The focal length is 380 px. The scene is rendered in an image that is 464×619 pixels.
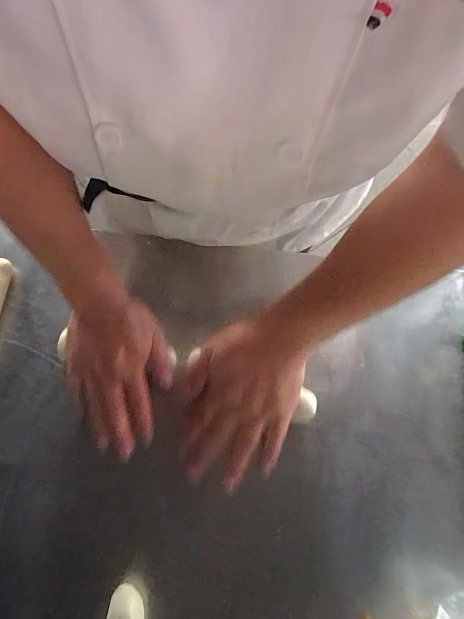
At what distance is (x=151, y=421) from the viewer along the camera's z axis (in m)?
0.42

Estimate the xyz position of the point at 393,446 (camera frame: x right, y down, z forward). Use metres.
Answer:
(0.170, 0.148, 0.459)

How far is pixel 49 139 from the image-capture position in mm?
272

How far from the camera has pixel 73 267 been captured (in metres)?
0.39

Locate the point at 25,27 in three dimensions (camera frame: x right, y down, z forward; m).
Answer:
(-0.121, -0.164, 0.202)

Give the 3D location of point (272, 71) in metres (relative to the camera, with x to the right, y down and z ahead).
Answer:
(0.022, -0.142, 0.230)

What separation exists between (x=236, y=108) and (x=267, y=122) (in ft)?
0.07

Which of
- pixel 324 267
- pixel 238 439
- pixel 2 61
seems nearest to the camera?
pixel 2 61

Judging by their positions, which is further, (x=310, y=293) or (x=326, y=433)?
(x=326, y=433)

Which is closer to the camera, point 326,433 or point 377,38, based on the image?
point 377,38

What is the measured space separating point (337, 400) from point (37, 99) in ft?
1.37

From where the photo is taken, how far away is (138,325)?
1.378ft

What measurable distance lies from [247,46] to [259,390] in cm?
30.2

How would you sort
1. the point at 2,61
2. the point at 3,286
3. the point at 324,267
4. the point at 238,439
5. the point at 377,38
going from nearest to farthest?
the point at 377,38
the point at 2,61
the point at 324,267
the point at 238,439
the point at 3,286

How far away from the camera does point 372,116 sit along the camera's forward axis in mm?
236

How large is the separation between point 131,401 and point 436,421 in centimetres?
33.6

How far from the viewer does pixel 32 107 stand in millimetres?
248

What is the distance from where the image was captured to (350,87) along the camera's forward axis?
0.23 meters

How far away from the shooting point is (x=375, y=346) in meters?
0.49

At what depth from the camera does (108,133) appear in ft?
0.87

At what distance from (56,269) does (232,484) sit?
0.29 m

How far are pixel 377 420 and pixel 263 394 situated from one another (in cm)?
14.7
